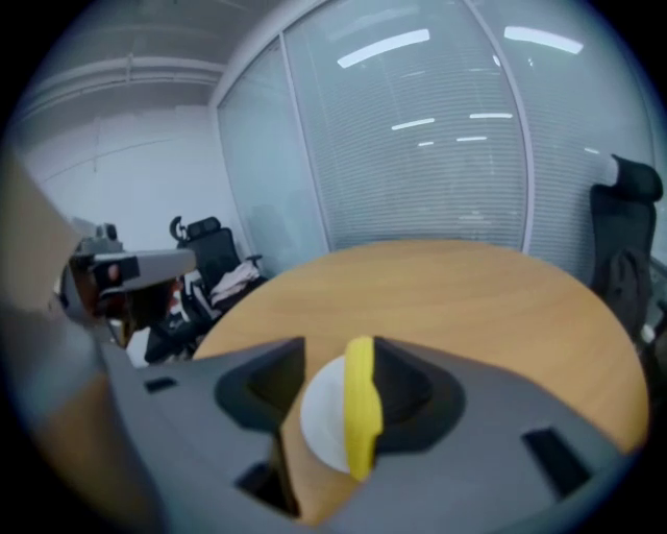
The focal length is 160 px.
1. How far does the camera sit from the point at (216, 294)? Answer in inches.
Roughly 48.1 in.
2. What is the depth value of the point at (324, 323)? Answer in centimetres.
Estimated at 31.1 cm.
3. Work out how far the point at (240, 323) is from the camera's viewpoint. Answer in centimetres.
The depth is 35.0 cm.
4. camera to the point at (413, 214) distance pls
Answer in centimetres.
Somewhere near 69.8 cm.
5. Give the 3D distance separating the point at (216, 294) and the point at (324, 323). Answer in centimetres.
Around 141.4 cm, point to point.
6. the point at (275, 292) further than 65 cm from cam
no
